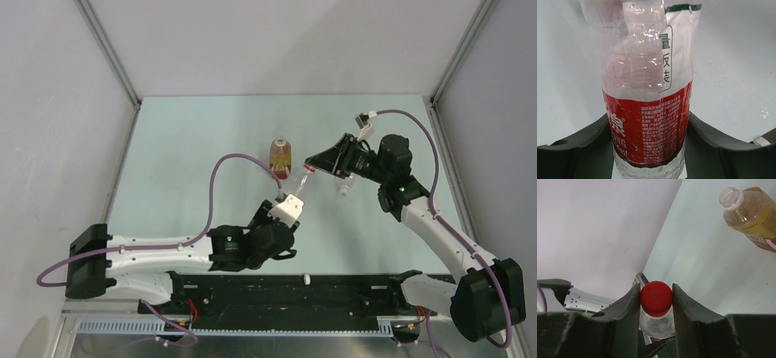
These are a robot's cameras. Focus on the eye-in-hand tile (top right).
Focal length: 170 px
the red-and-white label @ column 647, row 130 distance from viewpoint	87 mm
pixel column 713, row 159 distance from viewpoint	67 mm
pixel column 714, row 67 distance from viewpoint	288 mm
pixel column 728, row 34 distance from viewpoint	291 mm
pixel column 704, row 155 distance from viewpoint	78 mm
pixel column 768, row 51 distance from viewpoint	273 mm
